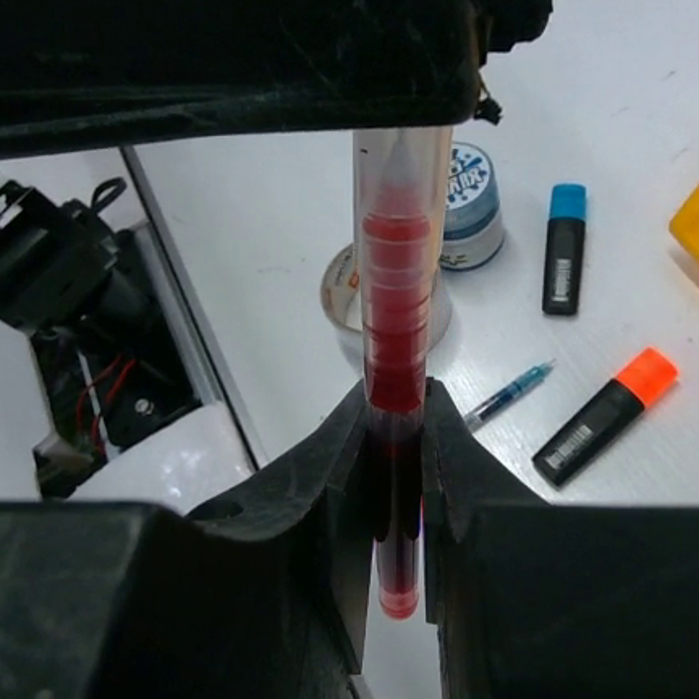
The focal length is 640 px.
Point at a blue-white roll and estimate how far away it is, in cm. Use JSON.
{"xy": [473, 228], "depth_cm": 43.3}
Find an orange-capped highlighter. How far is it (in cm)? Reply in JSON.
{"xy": [639, 385], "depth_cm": 38.9}
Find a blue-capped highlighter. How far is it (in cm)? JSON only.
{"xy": [567, 219], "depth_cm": 45.8}
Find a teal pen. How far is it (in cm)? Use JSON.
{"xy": [528, 381], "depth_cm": 41.6}
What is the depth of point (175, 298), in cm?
51.4
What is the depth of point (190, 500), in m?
0.42
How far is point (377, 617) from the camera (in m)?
0.37
